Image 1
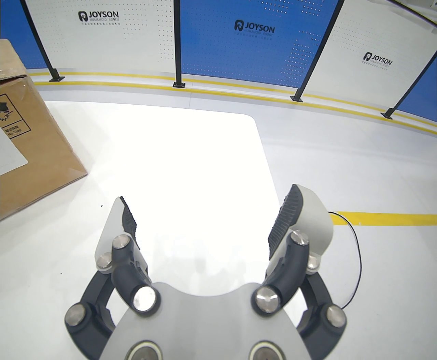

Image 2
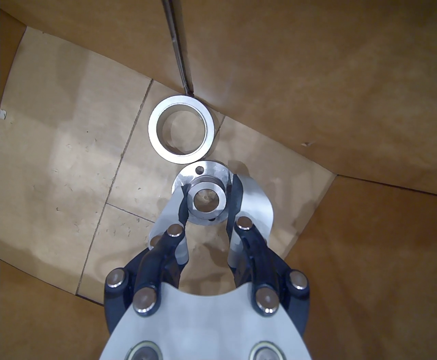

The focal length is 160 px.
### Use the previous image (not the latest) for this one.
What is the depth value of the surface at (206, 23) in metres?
The surface at (206, 23) lies at roughly 1.53 m from the camera.

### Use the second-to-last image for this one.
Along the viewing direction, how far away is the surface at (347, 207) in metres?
Relative to the camera, the surface at (347, 207) sits at a depth of 1.10 m.

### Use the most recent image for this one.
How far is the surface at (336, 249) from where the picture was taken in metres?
The camera sees the surface at (336, 249) at a depth of 0.11 m.

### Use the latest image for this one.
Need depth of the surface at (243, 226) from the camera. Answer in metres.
The picture puts the surface at (243, 226) at a depth of 0.08 m.

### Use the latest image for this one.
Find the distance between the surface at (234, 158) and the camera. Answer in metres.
The surface at (234, 158) is at a depth of 0.14 m.

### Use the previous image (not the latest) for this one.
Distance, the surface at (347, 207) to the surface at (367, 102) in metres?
The surface at (347, 207) and the surface at (367, 102) sit about 2.07 m from each other.

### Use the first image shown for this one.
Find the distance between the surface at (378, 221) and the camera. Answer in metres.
From where the picture was taken, the surface at (378, 221) is about 1.05 m away.

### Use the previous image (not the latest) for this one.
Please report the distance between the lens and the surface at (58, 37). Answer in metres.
Seen from the camera, the surface at (58, 37) lies at a depth of 1.51 m.

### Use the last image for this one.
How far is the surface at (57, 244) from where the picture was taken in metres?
The surface at (57, 244) has a depth from the camera of 0.15 m.

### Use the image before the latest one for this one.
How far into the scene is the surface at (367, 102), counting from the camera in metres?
The surface at (367, 102) lies at roughly 2.17 m from the camera.

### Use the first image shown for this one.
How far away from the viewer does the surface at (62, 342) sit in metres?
From where the picture was taken, the surface at (62, 342) is about 0.16 m away.

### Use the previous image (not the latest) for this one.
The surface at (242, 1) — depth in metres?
The camera's distance to the surface at (242, 1) comes out to 1.40 m.

